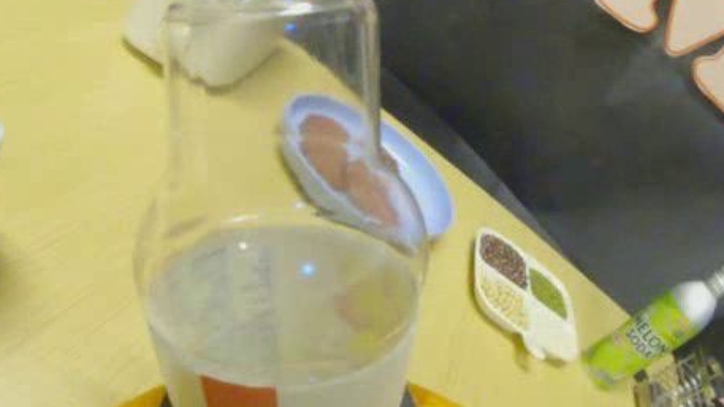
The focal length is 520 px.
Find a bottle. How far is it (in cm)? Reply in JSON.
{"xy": [279, 243], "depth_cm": 8.6}
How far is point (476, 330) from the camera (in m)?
0.400
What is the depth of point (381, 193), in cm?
9.2
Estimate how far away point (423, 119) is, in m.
0.873
